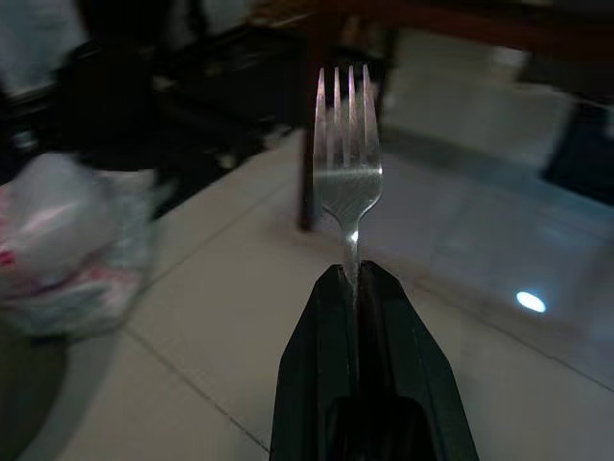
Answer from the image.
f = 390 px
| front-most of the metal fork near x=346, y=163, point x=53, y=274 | metal fork near x=346, y=163 |
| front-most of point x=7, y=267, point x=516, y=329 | point x=7, y=267 |
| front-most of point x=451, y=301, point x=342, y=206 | point x=342, y=206 |
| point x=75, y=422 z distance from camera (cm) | 77 |
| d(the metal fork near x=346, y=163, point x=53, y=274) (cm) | 92 |
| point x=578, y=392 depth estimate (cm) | 83 |
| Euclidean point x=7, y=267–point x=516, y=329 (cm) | 113 |
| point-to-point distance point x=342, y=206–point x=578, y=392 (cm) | 99 |
